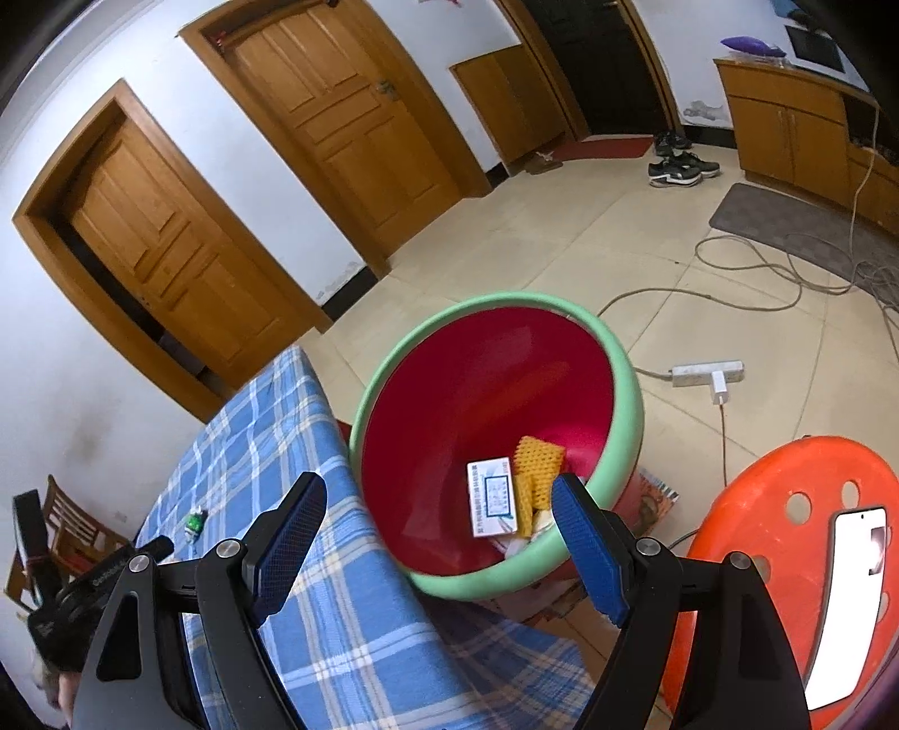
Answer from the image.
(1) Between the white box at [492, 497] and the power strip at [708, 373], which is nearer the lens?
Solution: The white box.
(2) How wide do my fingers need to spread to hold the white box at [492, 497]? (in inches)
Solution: 2.0in.
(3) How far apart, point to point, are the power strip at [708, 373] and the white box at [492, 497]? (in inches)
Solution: 23.7in.
